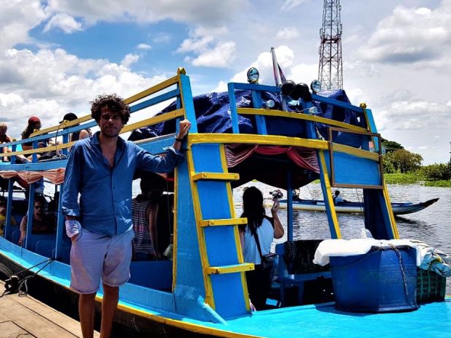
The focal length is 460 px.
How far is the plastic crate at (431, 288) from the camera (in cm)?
442.2
